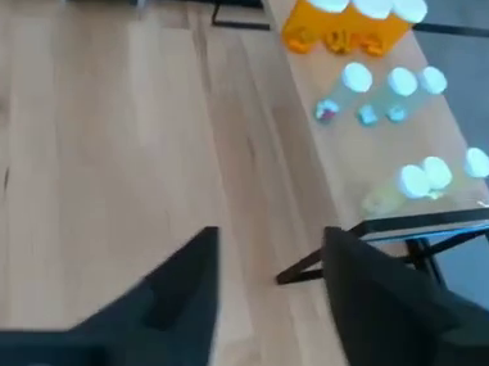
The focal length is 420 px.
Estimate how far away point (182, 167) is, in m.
0.508
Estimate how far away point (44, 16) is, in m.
0.539
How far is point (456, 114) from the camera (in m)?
2.125
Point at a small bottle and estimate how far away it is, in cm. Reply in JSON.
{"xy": [406, 188], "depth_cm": 32.3}
